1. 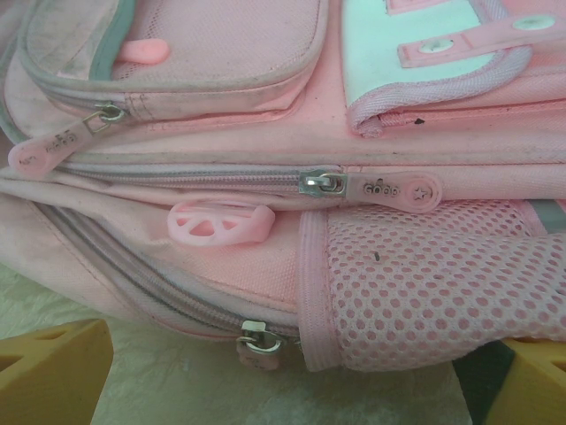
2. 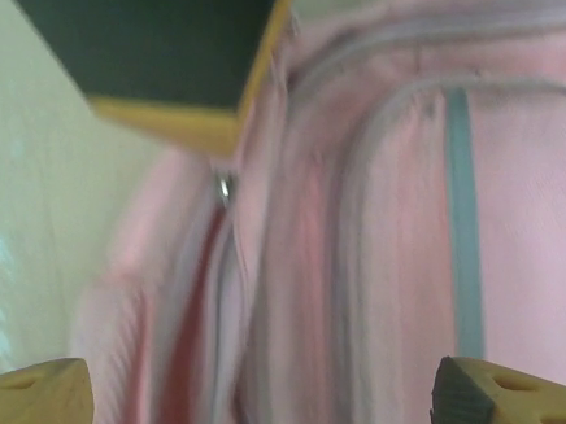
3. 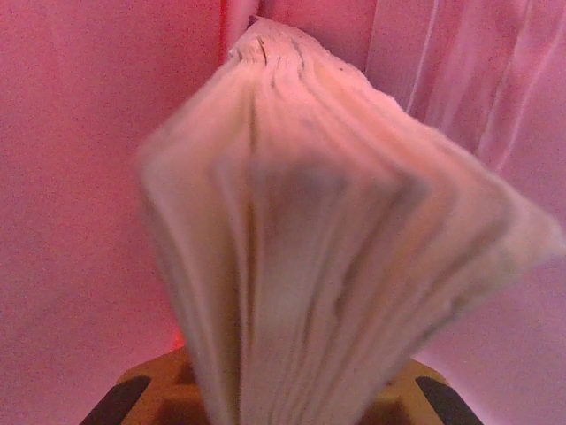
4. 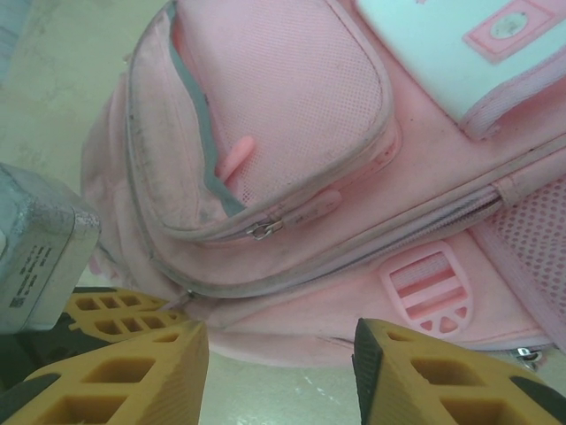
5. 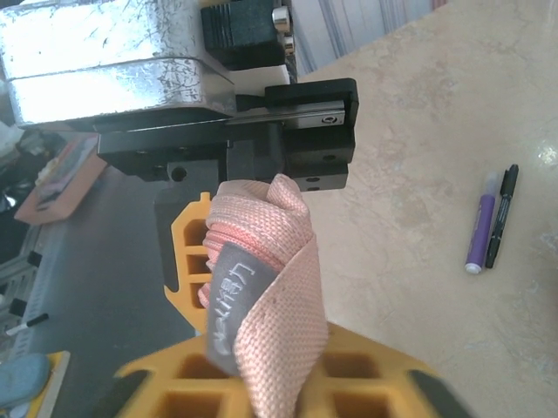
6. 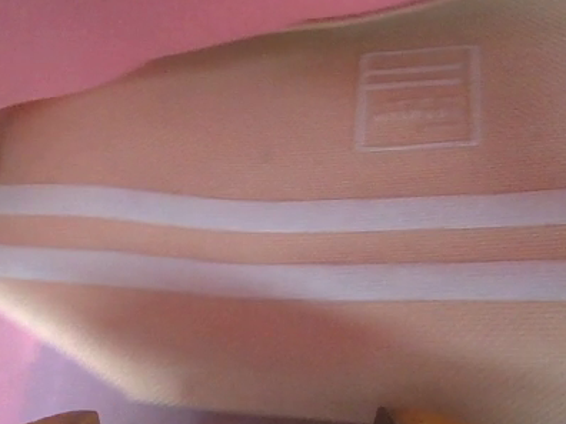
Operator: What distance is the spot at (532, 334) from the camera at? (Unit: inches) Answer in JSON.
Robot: {"value_in": 3.6}
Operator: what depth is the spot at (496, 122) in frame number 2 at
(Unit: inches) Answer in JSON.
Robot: {"value_in": 8.6}
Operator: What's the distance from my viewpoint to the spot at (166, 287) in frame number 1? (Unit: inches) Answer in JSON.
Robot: {"value_in": 4.7}
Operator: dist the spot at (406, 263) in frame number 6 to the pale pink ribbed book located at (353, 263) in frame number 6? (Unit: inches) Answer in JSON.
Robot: {"value_in": 0.4}
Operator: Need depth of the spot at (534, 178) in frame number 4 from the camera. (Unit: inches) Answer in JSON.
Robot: {"value_in": 5.3}
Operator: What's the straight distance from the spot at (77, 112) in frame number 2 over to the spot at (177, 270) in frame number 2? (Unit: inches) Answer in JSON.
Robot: {"value_in": 3.2}
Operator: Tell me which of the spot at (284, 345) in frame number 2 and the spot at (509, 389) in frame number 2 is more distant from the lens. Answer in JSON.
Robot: {"value": "spot at (284, 345) in frame number 2"}
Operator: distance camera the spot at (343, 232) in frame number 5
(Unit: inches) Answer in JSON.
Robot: {"value_in": 18.4}
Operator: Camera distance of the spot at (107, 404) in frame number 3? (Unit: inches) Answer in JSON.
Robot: {"value_in": 2.2}
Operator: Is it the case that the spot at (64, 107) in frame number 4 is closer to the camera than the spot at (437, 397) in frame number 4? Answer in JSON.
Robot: {"value": false}
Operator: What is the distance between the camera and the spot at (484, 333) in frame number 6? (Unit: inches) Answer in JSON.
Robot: {"value_in": 3.6}
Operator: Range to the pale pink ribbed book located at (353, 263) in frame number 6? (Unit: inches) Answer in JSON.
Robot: {"value_in": 3.9}
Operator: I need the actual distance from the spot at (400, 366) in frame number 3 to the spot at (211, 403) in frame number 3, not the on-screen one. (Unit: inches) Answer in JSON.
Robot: {"value_in": 1.4}
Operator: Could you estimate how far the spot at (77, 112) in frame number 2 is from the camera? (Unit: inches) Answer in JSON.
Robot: {"value_in": 8.4}
